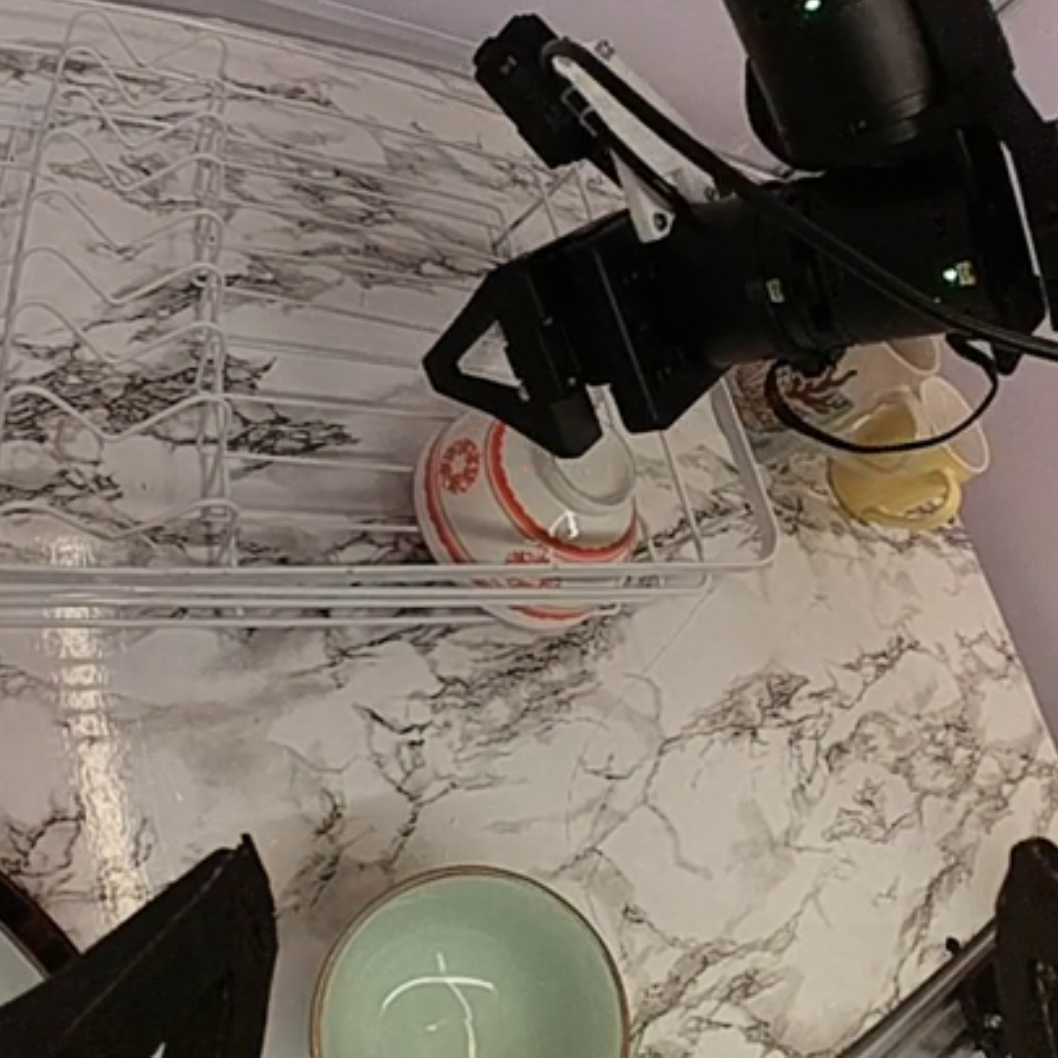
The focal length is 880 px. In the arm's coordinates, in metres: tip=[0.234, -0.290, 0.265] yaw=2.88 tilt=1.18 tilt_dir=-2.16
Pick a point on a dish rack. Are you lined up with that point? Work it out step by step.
Dish rack: pixel (123, 264)
Going straight down, the gripper lands at: (200, 940)
Error right in the picture ≈ -0.110 m
Error up in the picture ≈ 0.285 m
Picture right, in the arm's axes = (cos(yaw), sin(yaw)) = (cos(2.88), sin(2.88)) = (-0.966, 0.259)
Picture up, in the arm's axes = (-sin(yaw), cos(yaw)) = (-0.259, -0.966)
Move = error right · picture right + error up · picture up = -0.110 · (-0.966, 0.259) + 0.285 · (-0.259, -0.966) = (0.032, -0.304) m
New position = tip + move = (0.234, -0.290) + (0.032, -0.304) = (0.266, -0.594) m
Distance to move = √(0.032² + (-0.304)²) = 0.306 m
Lined up (within 0.02 m)? 0.306 ≥ 0.02, so no
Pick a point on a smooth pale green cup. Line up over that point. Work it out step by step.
Smooth pale green cup: pixel (465, 965)
Going straight down, the gripper lands at: (200, 940)
Error right in the picture ≈ 0.089 m
Error up in the picture ≈ 0.003 m
Picture right, in the arm's axes = (cos(yaw), sin(yaw)) = (cos(2.88), sin(2.88)) = (-0.966, 0.259)
Picture up, in the arm's axes = (-sin(yaw), cos(yaw)) = (-0.259, -0.966)
Move = error right · picture right + error up · picture up = 0.089 · (-0.966, 0.259) + 0.003 · (-0.259, -0.966) = (-0.087, 0.020) m
New position = tip + move = (0.234, -0.290) + (-0.087, 0.020) = (0.147, -0.270) m
Distance to move = √((-0.087)² + 0.020²) = 0.089 m
Lined up before the move (within 0.02 m)? 0.089 ≥ 0.02, so no
